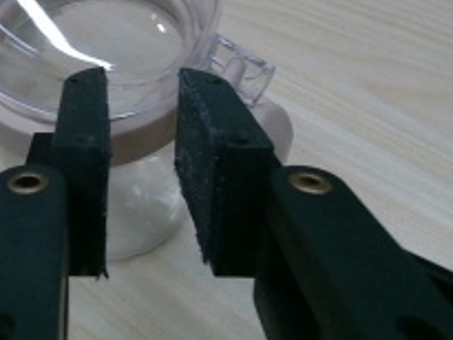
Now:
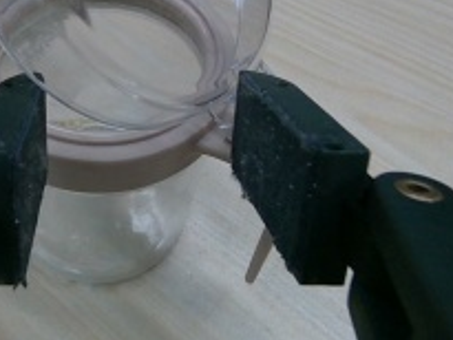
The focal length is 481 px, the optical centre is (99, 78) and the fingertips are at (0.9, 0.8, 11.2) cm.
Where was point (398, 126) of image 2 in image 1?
[409, 92]
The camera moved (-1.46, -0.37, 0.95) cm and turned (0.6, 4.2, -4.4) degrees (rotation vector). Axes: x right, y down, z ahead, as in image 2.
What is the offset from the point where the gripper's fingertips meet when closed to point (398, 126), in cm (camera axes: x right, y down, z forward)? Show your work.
Match in image 1: (409, 92)
Lens distortion: small
Without the rotation = (409, 92) rotated by (-0.6, -4.2, 4.4) degrees = (359, 118)
Disparity in x = 359 - 398 = -39 px
Pixels from centre = 359 - 99 = 260 px
Depth = (focal length × move right - pixels from centre × move ahead) / disparity = (481 × (-1.46) - 260 × 0.95) / (-39) = (-702.26 - 247) / (-39) = -949.26 / (-39) = 24.3 cm
Right of the camera = (x - centre x) × depth / focal length = (398 - 99) × 24.3 / 481 = 15.1 cm
Down from the camera = (y - centre y) × depth / focal length = (126 - 78) × 24.3 / 481 = 2.4 cm
Offset = (right, down, depth) - fingertips = (15.1, 2.4, 24.3) - (0.9, 0.8, 11.2) = (14.2, 1.6, 13.1) cm
Would closing now pinch that exact spot? no
